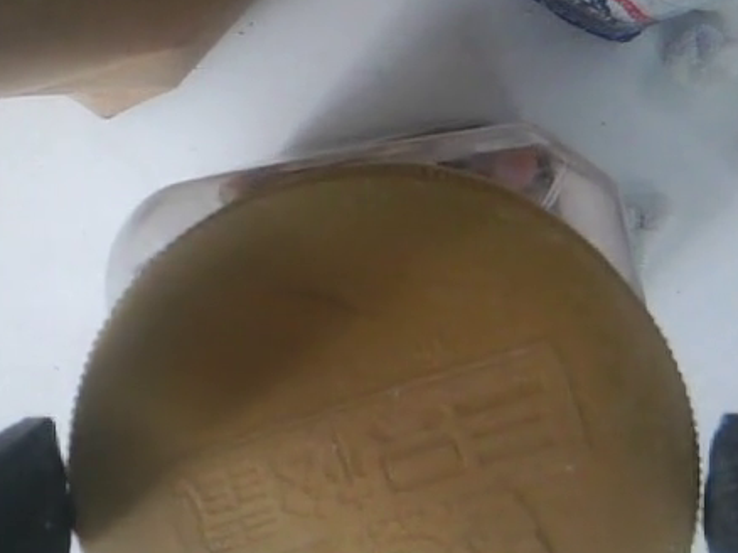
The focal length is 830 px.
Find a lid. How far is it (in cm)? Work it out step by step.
Pixel: (383, 459)
Edges: (74, 430), (693, 430)
Apparent size = 693 - 74 = 619 px
Actual size ~ 8.2 cm
Distance from the camera = focal length * actual size / apparent size = 830 * 8.2 / 619 = 11.0 cm
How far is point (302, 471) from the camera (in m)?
0.110
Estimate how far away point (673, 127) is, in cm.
26.6
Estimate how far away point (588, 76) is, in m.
0.266
